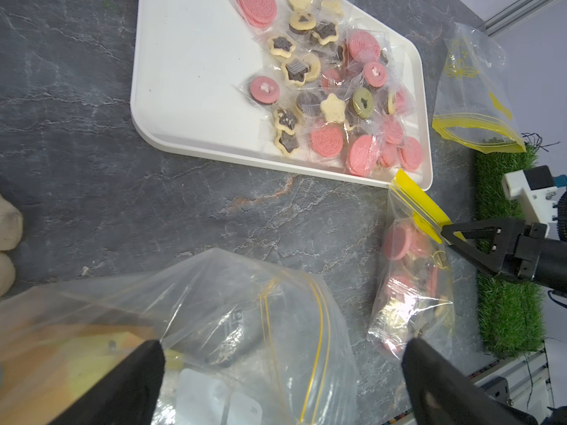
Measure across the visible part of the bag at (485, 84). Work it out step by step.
True size ≈ 20.9 cm
Edges: (476, 149), (493, 40)
Size in the image = sqrt((493 - 476)^2 + (149 - 40)^2) = 110 px
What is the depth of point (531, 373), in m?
0.512
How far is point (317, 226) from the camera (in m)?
0.293
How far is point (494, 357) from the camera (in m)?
0.449
